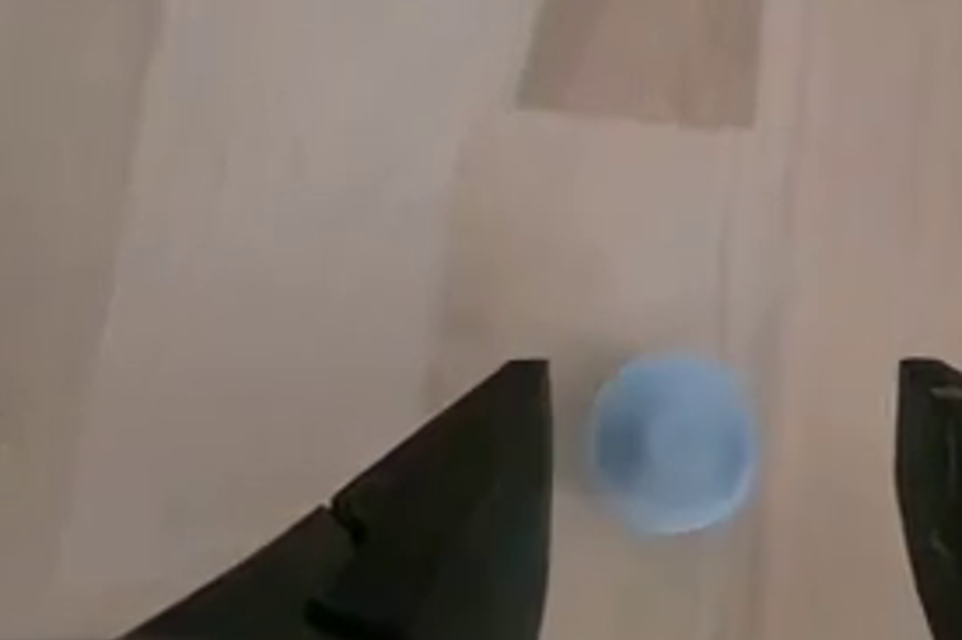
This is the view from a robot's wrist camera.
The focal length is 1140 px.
Operator: I'm about to grab the pale blue cap. How wide is it, in centimeters?
Robot: 2 centimeters
